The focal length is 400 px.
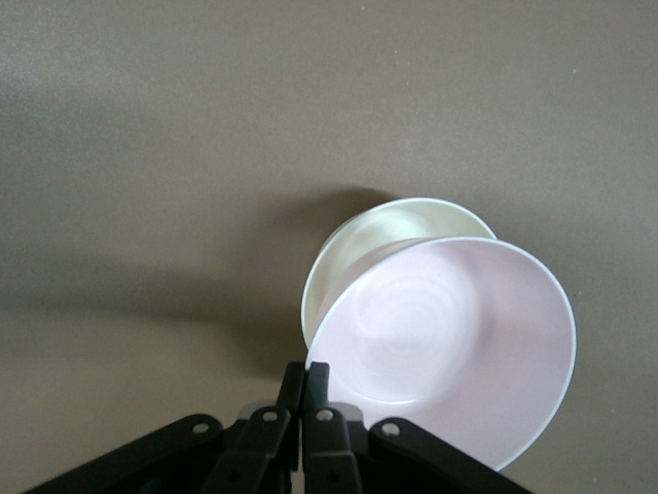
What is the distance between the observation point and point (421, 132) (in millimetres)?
229

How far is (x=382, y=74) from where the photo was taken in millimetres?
218

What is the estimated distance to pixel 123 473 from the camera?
3.60 inches

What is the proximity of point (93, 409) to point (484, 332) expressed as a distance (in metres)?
0.227

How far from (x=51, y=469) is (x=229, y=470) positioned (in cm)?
22.6

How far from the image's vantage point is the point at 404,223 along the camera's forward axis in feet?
0.767

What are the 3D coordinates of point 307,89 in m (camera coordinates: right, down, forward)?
(-0.013, -0.087, 0.213)

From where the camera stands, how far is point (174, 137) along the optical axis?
0.207 m

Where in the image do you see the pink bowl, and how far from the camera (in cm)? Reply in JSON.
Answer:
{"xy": [453, 340], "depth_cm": 20.5}

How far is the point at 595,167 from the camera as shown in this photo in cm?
25.5

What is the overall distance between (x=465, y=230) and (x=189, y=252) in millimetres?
161

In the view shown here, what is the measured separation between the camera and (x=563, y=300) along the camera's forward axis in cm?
16.0

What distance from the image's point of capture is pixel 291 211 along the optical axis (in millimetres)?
227

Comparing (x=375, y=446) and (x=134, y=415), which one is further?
(x=134, y=415)

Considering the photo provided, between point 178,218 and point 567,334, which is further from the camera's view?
point 178,218

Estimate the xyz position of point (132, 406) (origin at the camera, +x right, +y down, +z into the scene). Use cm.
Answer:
(-12.0, 9.3, 23.8)

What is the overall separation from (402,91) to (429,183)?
5.5 cm

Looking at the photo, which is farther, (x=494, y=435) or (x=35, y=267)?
(x=35, y=267)

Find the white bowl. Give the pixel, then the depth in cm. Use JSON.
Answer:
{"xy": [381, 230], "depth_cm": 23.3}
